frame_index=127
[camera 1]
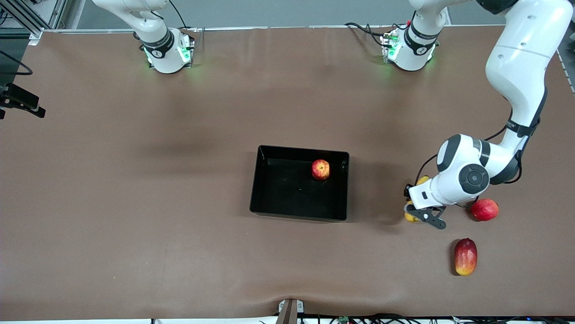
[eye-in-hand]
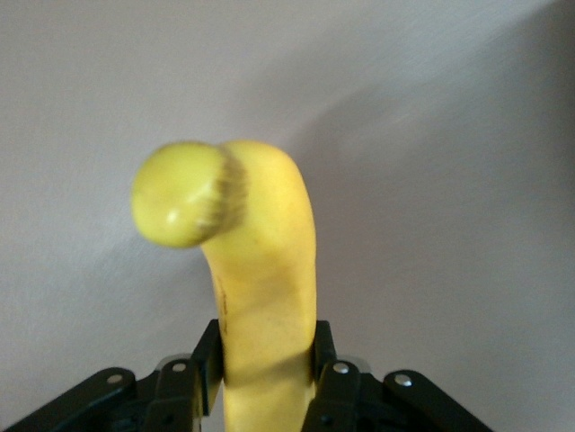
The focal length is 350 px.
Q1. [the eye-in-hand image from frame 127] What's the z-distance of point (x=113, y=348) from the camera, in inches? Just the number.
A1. 8.0

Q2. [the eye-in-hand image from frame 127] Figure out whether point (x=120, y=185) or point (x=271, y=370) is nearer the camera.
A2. point (x=271, y=370)

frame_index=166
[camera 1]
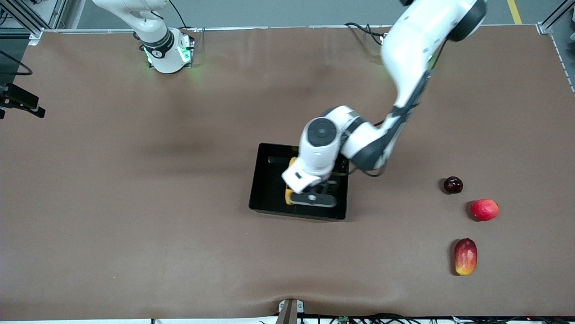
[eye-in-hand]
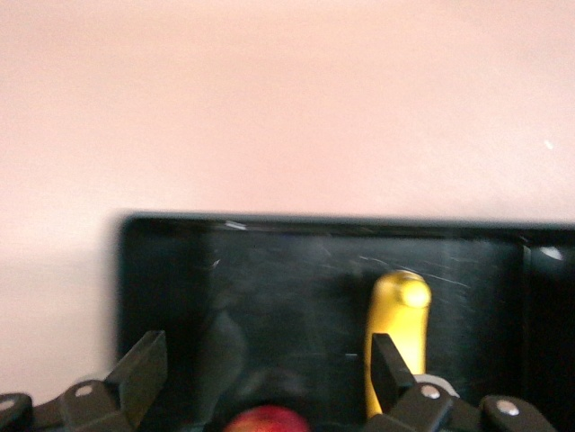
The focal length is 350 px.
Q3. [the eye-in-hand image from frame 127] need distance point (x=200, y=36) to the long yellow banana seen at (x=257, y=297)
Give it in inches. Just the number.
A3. 5.3

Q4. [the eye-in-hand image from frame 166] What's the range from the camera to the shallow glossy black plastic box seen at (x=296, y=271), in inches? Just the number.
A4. 11.5

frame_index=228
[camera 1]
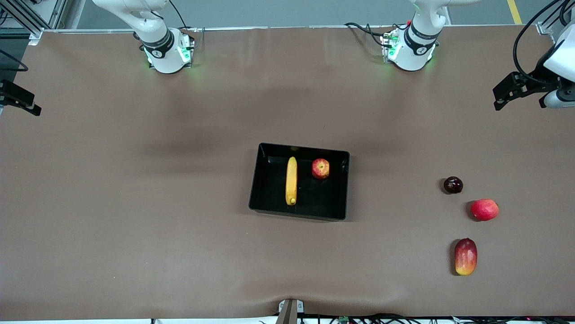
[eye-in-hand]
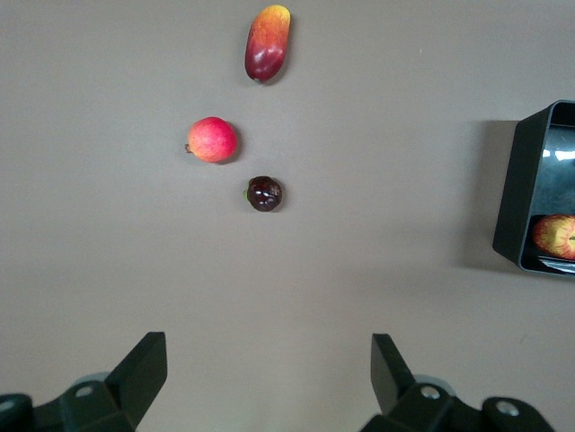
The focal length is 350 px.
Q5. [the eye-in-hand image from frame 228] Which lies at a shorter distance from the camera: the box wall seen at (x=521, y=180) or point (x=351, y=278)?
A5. box wall seen at (x=521, y=180)

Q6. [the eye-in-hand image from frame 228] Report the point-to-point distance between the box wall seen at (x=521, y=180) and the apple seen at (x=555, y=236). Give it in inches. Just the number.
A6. 3.9

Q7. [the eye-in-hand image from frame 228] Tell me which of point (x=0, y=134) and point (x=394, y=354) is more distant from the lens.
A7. point (x=0, y=134)

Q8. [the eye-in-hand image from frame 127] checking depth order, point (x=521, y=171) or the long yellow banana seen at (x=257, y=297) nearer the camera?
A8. long yellow banana seen at (x=257, y=297)

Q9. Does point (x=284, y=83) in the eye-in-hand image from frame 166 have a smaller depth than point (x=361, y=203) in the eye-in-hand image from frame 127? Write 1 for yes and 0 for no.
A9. 0

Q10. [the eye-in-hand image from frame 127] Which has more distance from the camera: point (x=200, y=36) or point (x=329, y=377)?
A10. point (x=200, y=36)

